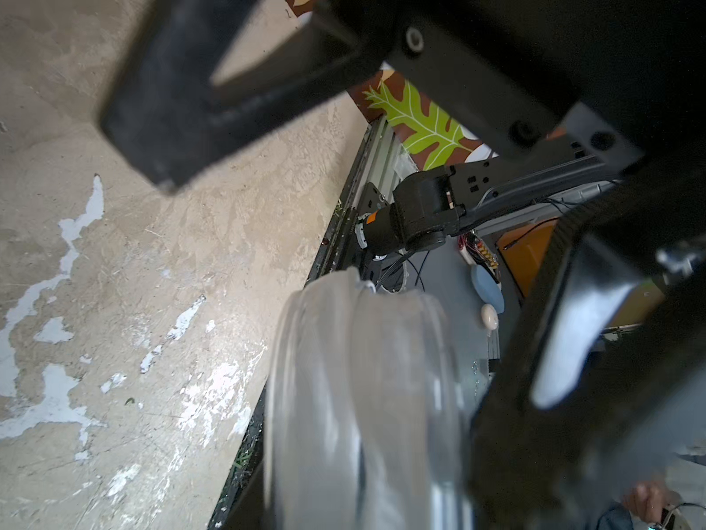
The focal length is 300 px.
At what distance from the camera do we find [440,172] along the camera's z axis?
356mm

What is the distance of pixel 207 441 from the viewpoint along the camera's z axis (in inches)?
9.24

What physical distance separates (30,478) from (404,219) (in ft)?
1.202

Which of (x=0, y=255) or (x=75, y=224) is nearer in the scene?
(x=0, y=255)

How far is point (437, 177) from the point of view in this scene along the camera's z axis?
0.357m

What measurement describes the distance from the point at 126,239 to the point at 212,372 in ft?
0.389

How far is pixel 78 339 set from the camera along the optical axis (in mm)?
192

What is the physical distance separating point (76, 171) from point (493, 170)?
15.07 inches

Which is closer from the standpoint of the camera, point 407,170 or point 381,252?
point 381,252

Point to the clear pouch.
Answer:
[362, 403]

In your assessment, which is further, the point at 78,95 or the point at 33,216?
the point at 78,95

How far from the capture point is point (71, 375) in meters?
0.186

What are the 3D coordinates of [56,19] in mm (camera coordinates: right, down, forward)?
(-229, -178, 226)

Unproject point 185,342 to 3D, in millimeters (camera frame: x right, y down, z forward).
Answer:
(-135, 58, 240)

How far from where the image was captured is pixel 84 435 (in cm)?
18.4

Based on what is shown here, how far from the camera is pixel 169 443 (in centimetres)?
21.6

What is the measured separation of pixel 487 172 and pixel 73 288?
0.386 m

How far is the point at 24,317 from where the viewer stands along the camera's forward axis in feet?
0.580
